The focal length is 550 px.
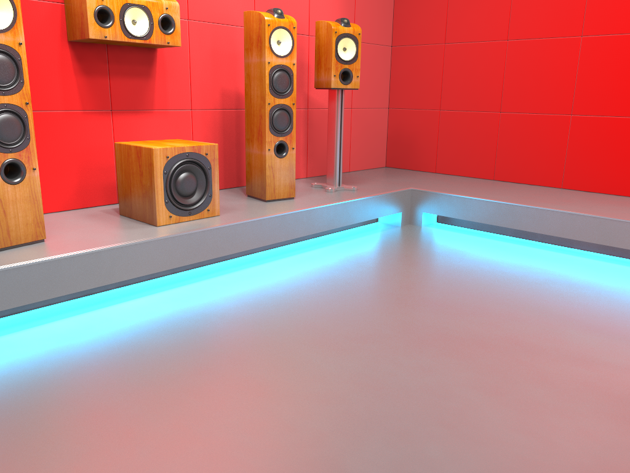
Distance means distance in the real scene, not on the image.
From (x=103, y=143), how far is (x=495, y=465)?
244 cm

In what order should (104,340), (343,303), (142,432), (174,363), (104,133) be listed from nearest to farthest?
(142,432) < (174,363) < (104,340) < (343,303) < (104,133)

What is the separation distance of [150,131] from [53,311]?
127cm

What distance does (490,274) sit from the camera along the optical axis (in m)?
2.72

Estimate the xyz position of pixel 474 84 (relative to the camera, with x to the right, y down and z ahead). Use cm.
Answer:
(120, -114, 410)

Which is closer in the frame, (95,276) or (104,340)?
(104,340)

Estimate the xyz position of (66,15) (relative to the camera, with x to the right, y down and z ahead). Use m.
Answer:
(-1.19, -1.06, 2.62)

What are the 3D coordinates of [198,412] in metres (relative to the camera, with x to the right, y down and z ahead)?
(-0.32, 0.48, 1.50)

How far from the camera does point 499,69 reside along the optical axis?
3.95 metres

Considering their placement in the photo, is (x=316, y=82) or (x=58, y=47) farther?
(x=316, y=82)

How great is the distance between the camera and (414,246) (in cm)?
321

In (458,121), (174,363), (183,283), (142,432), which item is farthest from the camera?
(458,121)

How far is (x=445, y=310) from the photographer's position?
88.5 inches

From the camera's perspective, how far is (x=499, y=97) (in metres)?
3.99

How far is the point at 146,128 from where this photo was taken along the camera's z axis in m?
3.04

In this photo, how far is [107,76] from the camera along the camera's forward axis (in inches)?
111

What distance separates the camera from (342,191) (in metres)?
3.54

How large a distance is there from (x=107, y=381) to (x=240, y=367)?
400 mm

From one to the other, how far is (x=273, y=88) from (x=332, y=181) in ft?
2.70

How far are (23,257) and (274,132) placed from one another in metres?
1.49

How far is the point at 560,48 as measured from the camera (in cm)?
365

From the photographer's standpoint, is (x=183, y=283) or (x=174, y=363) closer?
(x=174, y=363)

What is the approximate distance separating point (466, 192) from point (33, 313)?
261cm
